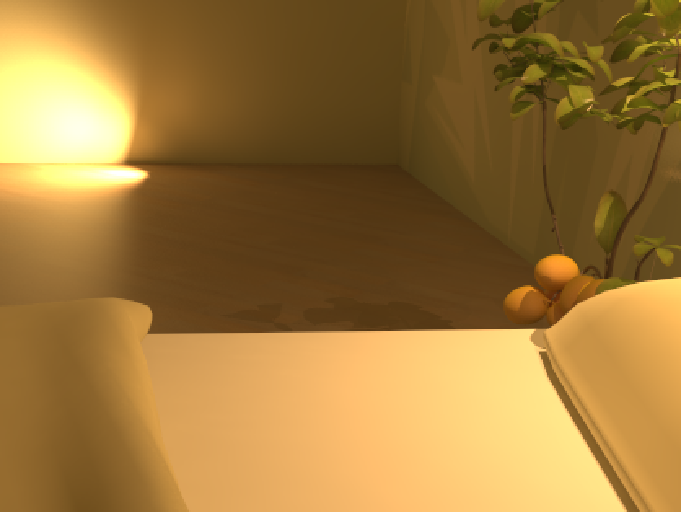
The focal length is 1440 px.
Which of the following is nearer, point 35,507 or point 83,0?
point 35,507

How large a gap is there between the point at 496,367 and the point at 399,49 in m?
3.05

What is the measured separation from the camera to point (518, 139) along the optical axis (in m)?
3.69

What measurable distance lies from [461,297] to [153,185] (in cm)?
127

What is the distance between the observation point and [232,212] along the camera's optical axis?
3.96 meters

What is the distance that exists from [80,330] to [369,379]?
12.9 inches

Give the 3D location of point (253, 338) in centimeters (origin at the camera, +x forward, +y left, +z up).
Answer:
(173, 10, -10)

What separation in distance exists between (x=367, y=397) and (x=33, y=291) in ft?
5.68

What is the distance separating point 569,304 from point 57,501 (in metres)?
1.09

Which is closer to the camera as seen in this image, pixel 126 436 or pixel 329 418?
pixel 126 436

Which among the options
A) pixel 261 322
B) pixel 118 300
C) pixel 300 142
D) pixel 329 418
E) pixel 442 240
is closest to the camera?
pixel 329 418

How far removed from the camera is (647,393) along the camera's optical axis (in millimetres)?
1419

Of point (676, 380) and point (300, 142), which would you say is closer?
point (676, 380)

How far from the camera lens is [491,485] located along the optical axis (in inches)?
54.1

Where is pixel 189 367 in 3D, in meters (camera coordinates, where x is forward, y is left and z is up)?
(1.62, 0.17, -0.12)

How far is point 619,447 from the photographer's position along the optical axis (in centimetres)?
140

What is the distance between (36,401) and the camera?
1.37 meters

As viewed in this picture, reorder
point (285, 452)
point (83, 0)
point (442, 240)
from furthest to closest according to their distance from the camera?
point (83, 0), point (442, 240), point (285, 452)

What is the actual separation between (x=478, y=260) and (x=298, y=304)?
24.7 inches

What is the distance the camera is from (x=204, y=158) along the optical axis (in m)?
4.57

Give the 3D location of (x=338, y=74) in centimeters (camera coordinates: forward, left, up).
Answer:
(460, 1, 58)

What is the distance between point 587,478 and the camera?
1405 millimetres

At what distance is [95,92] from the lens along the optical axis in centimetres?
443
